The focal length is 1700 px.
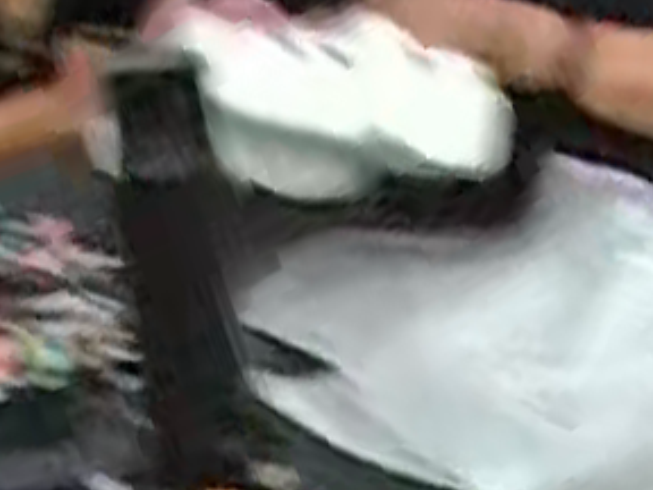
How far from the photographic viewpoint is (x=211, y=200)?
1.343m

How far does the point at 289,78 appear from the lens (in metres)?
1.267

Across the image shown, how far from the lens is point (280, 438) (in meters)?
0.963

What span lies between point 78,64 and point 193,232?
55.7 cm

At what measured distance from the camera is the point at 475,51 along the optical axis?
51.72 inches

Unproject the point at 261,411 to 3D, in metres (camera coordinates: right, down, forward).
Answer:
(-0.037, 0.094, 0.963)

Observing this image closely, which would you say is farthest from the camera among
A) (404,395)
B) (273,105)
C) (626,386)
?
(273,105)

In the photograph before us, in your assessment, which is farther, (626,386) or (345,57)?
(345,57)

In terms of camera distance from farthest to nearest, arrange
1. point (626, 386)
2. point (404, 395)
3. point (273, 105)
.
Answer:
point (273, 105) → point (404, 395) → point (626, 386)

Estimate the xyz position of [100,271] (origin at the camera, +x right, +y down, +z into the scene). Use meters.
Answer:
(-0.179, 0.021, 1.345)

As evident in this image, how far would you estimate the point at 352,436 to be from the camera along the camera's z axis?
0.952 m

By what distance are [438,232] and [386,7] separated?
0.588 feet

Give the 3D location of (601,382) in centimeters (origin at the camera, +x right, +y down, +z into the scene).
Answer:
(14.6, 7.3, 92.7)

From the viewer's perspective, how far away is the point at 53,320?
1.240m

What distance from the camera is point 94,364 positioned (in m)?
1.127

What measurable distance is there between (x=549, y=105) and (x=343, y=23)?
0.548ft

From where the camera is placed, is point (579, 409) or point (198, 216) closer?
point (579, 409)

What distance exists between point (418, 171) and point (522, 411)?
40.8 centimetres

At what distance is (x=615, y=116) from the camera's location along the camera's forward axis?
52.16 inches

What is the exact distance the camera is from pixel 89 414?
1.084 metres

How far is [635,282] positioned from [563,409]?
99mm

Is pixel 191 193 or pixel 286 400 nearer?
pixel 286 400

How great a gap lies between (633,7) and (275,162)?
47.6 cm
